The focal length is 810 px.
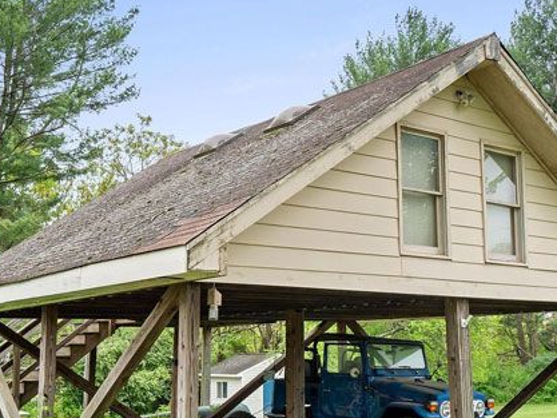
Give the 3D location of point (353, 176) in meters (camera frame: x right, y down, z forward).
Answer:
(0.81, -0.34, 8.79)

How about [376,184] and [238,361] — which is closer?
[376,184]

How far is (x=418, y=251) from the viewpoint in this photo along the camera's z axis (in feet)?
30.8

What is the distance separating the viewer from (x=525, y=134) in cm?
1081

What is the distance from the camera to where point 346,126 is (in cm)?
860

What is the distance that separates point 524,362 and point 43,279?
35270mm

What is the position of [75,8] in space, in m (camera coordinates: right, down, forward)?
(-6.82, -6.72, 27.97)

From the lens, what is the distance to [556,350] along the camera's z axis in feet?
128

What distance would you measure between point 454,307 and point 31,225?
1911 cm

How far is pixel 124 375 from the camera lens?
8.14 m

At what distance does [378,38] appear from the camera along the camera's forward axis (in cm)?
3506

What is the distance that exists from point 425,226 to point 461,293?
3.05ft

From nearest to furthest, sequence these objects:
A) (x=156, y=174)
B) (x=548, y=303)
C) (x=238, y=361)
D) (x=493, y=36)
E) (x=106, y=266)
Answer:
(x=106, y=266) → (x=493, y=36) → (x=548, y=303) → (x=156, y=174) → (x=238, y=361)

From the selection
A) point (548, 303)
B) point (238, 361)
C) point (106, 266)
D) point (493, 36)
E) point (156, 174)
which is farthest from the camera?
point (238, 361)

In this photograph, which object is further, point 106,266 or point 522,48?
point 522,48

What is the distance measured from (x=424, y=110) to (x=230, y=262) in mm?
3584

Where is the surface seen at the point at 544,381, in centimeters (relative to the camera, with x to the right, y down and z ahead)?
(438, 283, 1317)

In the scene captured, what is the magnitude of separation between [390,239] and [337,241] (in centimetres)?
84

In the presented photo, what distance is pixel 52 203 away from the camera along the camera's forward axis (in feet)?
92.0

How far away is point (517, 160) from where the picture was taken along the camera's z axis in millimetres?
10862

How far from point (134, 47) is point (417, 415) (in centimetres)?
2151

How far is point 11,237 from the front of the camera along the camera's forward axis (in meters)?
25.9
